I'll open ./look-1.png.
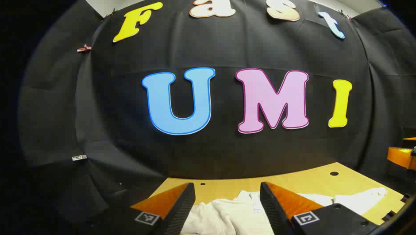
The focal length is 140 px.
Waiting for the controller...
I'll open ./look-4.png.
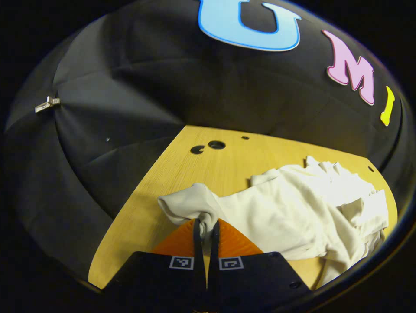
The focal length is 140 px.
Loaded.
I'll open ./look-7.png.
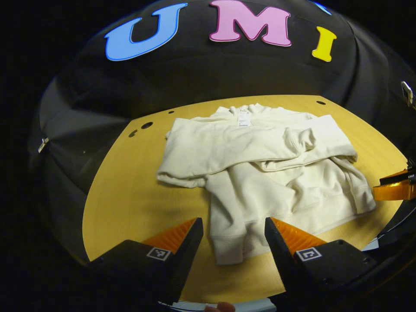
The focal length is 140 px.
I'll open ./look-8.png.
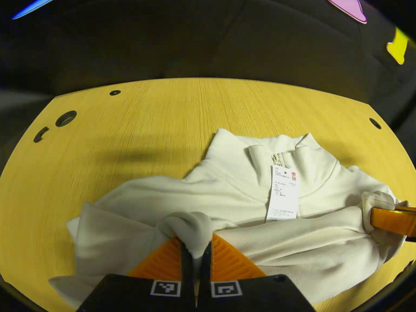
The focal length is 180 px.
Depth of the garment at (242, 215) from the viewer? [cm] Roughly 17.2cm.
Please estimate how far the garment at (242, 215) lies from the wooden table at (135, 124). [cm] Roughly 22.1cm.
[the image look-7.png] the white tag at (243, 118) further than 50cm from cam Nope.
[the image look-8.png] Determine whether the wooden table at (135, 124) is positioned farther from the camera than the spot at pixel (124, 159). Yep.
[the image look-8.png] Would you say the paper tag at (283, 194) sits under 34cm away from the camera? Yep.
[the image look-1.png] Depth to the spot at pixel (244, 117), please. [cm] Roughly 58.8cm.
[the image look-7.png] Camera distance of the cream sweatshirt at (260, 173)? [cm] Roughly 21.0cm.
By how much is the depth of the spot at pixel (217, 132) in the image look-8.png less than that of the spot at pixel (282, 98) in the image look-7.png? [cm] 29.5cm.
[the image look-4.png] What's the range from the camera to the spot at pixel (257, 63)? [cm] Roughly 28.8cm.
